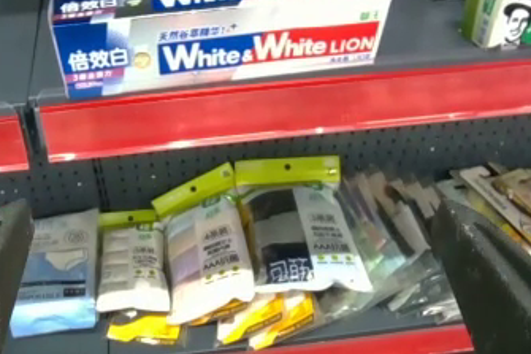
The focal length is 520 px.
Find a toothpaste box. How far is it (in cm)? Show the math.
Position in the image: (225, 30)
Edge pixels: (57, 49), (385, 15)
Apparent size = √((385 - 57)² + (49 - 15)²) = 330 px
True size ≈ 22.3 cm
Distance from the camera = focal length · true size / apparent size = 520 · 22.3 / 330 = 35.1 cm
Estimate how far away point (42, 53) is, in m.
0.421
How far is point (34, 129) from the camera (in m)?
0.384
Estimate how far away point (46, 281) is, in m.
0.713
